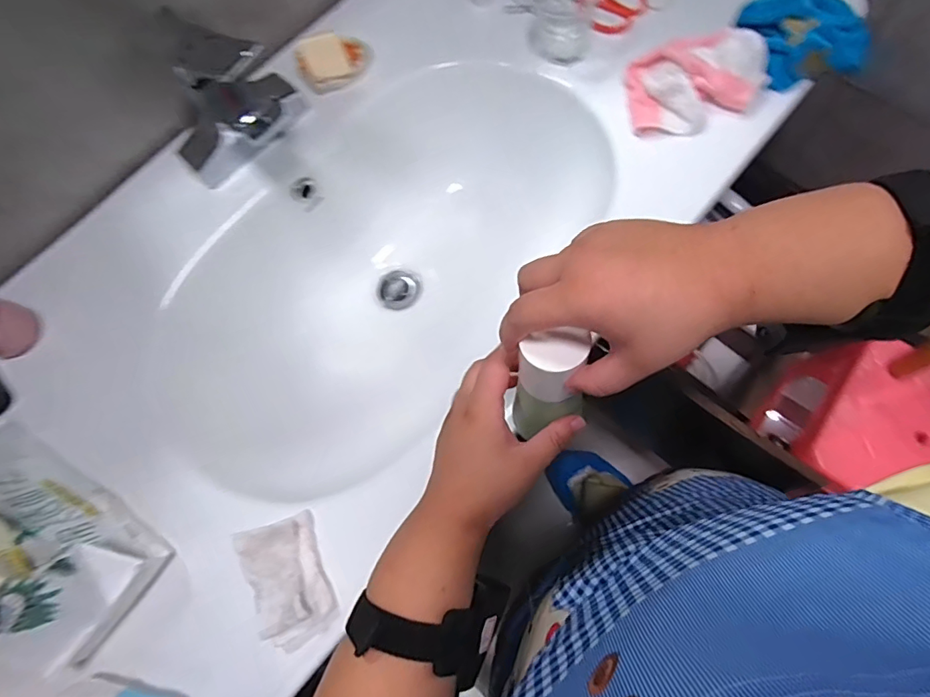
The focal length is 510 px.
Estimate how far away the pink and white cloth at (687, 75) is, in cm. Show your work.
Opposite edges: (627, 101), (766, 69)
Real span ≈ 15.6 cm
Apparent span = sqrt((766 - 627)^2 + (101 - 69)^2) = 143 px
Depth = focal length * real span / apparent span = 510 * 15.6 / 143 = 55.6 cm
